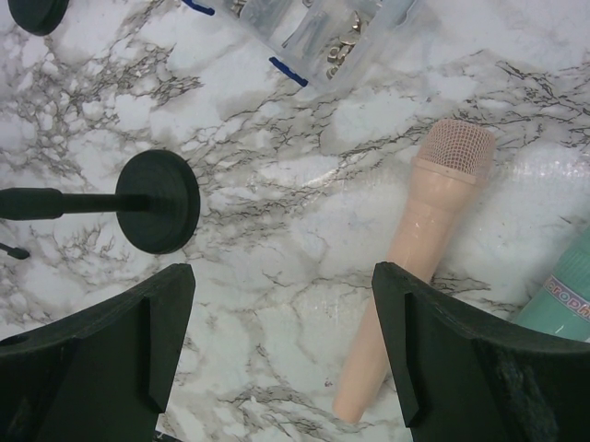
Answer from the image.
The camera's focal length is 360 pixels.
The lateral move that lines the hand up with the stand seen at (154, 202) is 13.7 cm left.
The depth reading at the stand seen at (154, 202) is 36.4 cm.
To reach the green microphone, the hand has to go right.
